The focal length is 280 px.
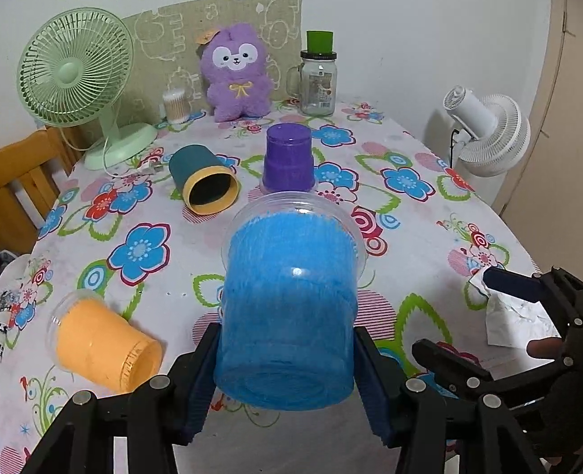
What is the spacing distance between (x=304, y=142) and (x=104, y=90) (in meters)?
0.348

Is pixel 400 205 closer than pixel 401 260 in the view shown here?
No

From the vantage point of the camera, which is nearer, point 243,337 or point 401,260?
point 243,337

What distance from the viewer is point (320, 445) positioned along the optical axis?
155mm

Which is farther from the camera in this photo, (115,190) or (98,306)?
(115,190)

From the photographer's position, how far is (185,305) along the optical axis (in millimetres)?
237

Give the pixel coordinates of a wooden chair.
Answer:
[5, 179]

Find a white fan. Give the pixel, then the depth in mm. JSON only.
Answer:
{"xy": [489, 133], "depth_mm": 605}

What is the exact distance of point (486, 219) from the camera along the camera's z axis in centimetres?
32.6

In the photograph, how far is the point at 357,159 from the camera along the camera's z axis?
41.6 cm

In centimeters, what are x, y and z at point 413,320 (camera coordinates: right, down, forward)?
(11.1, 7.4, 22.6)

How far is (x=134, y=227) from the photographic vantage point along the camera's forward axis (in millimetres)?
313

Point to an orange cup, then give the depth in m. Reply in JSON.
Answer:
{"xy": [101, 348], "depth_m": 0.147}

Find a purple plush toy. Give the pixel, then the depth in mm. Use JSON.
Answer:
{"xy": [237, 71], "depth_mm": 470}

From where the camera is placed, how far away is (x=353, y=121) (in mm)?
530

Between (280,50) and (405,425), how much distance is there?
691 millimetres

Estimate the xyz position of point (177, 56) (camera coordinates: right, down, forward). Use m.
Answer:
(-0.248, -0.408, 0.480)

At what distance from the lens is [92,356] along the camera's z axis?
0.143 m

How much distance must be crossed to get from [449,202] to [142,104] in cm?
65.6

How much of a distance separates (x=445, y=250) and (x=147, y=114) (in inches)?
26.01

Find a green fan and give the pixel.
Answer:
(78, 73)

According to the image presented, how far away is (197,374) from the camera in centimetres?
7.9

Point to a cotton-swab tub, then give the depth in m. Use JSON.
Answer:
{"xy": [175, 106], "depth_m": 0.517}
